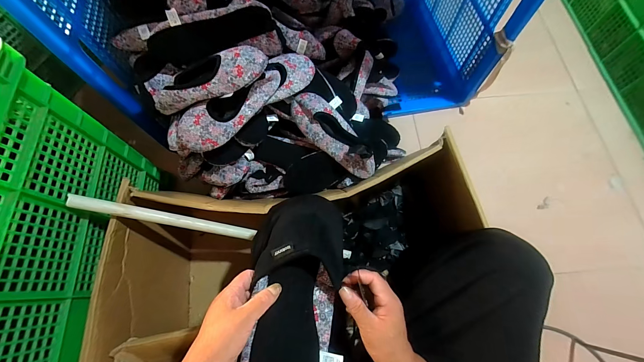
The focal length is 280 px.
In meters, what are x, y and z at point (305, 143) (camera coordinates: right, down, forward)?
(-0.042, -0.097, 0.729)

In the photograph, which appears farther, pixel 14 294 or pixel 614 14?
pixel 614 14

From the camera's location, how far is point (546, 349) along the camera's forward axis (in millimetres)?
757

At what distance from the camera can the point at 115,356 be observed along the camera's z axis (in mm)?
510

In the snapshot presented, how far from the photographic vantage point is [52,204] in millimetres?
496

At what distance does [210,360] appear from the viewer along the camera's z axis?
0.981 feet

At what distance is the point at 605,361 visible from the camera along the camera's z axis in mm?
669

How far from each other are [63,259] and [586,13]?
6.076 feet

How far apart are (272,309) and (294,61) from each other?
0.56 metres

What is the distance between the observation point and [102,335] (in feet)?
1.68

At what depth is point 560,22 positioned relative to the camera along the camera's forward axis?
110.0 cm

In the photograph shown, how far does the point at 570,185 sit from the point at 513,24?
0.63 metres

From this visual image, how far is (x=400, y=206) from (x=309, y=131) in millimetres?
325

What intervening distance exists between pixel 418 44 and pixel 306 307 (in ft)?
3.84

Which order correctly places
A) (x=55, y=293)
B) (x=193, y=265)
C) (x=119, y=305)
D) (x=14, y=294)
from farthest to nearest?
(x=193, y=265) → (x=119, y=305) → (x=55, y=293) → (x=14, y=294)

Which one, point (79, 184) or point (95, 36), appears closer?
point (79, 184)

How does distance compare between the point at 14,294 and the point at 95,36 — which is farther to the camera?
the point at 95,36

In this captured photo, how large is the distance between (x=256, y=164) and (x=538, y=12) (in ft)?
4.27

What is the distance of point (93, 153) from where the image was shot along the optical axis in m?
0.59

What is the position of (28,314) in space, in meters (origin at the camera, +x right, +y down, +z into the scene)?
(-0.460, 0.210, 0.443)

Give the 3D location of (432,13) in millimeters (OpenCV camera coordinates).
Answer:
(420, -638, 1073)

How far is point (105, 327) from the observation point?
0.52 m

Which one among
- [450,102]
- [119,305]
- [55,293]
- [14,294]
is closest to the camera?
[14,294]
